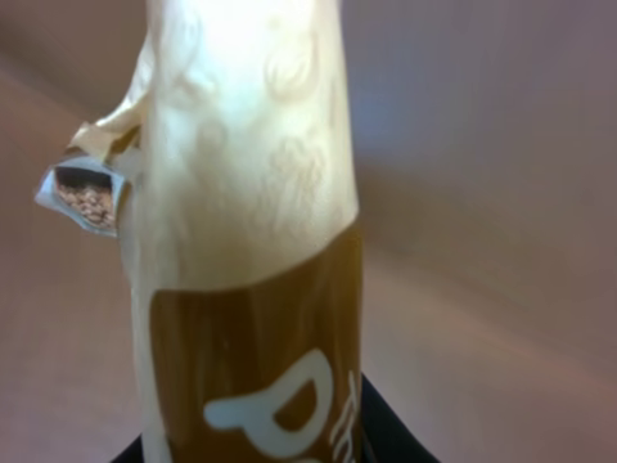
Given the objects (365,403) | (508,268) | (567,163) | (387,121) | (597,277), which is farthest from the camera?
(508,268)

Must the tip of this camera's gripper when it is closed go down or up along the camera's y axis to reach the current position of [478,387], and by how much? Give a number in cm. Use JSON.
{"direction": "down", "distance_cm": 11.7}

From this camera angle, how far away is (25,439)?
1.063 feet

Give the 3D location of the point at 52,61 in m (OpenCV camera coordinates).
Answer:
(-0.343, -0.228, 0.531)

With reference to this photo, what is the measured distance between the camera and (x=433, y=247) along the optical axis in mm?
464

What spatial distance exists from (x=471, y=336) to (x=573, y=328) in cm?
11.8

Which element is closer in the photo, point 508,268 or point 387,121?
point 387,121

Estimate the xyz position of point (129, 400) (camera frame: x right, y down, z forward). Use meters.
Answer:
(-0.157, 0.148, 0.353)

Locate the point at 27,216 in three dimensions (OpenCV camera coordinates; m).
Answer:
(-0.305, -0.016, 0.431)

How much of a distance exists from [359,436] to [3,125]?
1.978 feet

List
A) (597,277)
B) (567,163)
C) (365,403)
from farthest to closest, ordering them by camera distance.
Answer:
1. (597,277)
2. (567,163)
3. (365,403)

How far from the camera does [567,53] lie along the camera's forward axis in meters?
0.272

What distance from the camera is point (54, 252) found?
415 mm

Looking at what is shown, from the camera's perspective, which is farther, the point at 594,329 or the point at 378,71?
the point at 594,329

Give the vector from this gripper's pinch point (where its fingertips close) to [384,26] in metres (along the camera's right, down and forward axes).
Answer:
(0.062, -0.185, 0.213)

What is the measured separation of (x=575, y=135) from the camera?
0.310 metres

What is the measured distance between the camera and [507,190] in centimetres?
36.9

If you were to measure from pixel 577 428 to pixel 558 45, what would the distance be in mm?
349

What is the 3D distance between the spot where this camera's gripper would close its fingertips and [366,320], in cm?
34.9

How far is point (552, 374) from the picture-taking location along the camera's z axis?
17.13 inches

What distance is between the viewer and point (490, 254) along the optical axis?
1.426 ft

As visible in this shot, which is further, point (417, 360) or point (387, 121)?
point (417, 360)

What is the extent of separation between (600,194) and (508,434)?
22.8 cm

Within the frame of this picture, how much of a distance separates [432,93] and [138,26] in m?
0.303

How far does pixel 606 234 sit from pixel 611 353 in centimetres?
17.6

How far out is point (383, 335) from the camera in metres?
0.428

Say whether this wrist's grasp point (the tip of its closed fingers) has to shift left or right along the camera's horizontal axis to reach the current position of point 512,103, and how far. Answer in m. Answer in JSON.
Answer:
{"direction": "right", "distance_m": 0.154}
